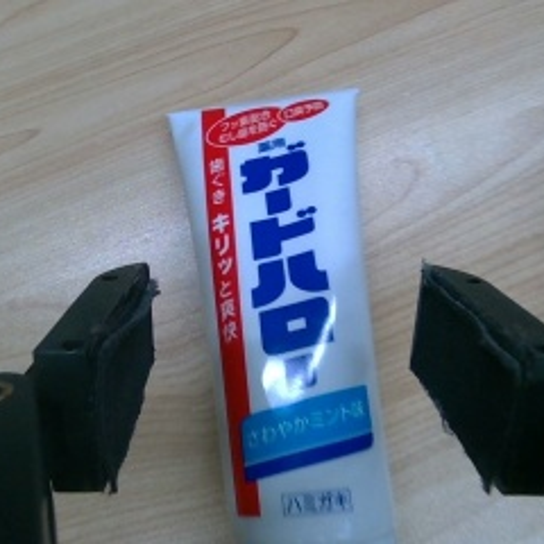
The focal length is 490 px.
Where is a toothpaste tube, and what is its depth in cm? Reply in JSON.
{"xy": [266, 153], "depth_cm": 14.3}
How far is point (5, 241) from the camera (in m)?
0.164
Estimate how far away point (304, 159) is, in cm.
14.1
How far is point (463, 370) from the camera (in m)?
0.084
